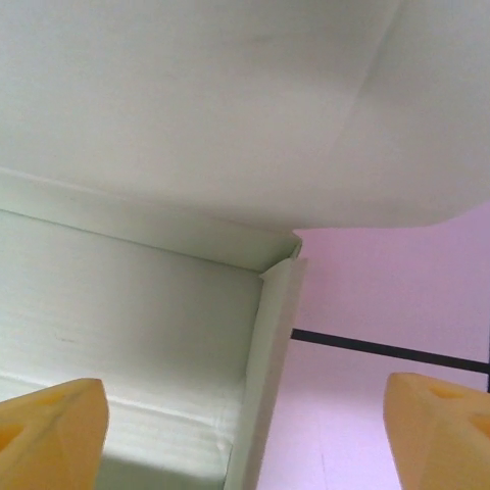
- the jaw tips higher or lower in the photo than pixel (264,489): higher
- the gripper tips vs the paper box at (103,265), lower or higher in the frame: lower
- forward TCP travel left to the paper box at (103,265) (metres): 0.063
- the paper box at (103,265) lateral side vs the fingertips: left
